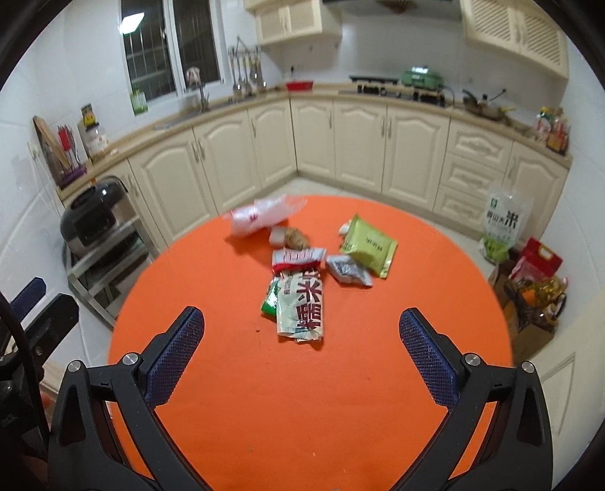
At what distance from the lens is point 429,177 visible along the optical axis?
49.08 inches

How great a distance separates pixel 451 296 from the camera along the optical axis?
0.250m

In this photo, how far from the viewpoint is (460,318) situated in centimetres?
22.4

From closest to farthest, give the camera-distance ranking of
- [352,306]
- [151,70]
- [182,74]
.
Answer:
[352,306]
[151,70]
[182,74]

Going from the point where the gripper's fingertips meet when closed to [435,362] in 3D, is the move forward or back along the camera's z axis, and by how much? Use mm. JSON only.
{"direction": "back", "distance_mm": 61}

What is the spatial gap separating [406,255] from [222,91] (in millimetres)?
2030

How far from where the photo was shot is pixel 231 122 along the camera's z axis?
4.213 feet

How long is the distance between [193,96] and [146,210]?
1.038 metres

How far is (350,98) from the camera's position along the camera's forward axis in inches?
49.90

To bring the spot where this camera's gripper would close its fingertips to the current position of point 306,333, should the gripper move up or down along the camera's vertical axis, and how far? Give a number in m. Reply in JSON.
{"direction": "down", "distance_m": 0.058}

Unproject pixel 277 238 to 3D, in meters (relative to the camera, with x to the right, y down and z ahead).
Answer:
(-0.034, -0.008, 0.338)

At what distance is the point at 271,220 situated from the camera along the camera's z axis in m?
0.344

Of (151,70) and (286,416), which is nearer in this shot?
(286,416)

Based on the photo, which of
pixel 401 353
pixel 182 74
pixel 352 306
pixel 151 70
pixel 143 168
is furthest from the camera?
pixel 182 74

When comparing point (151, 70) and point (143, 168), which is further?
point (151, 70)

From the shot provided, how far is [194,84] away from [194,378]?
6.231 ft

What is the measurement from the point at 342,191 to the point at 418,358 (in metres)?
1.758

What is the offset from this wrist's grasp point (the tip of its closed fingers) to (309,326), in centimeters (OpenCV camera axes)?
(0.8, 5.2, 10.8)

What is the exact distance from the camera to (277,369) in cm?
21.1

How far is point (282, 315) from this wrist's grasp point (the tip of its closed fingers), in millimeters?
129

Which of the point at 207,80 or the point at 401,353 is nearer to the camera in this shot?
the point at 401,353

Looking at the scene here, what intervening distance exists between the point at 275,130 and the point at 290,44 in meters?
1.091

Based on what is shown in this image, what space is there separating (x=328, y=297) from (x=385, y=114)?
4.391 ft

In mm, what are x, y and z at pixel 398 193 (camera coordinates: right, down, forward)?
(670, -342, 1468)

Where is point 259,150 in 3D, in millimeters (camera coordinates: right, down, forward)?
(-294, -666, 1557)

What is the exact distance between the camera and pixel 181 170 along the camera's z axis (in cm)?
116.6

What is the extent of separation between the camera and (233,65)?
154.7 cm
